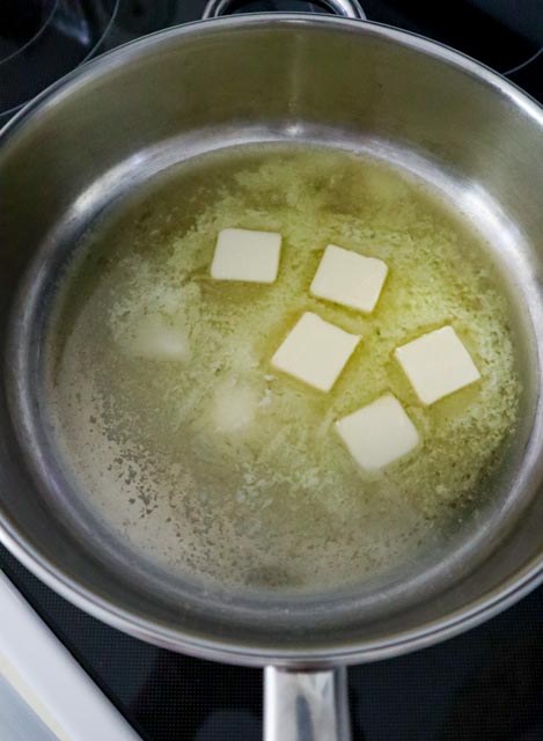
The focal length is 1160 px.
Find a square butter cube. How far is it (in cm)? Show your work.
Location: (315, 351)
Endpoints: (272, 364), (359, 339)
Apparent size = √((359 - 272)² + (364 - 339)²) = 91 px
Real size ≈ 4.1 cm
Distance from the camera = focal length · real size / apparent size = 1160 · 4.1 / 91 = 52.3 cm
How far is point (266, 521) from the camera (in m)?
0.502
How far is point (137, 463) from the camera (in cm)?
51.6
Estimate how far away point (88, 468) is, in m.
0.518
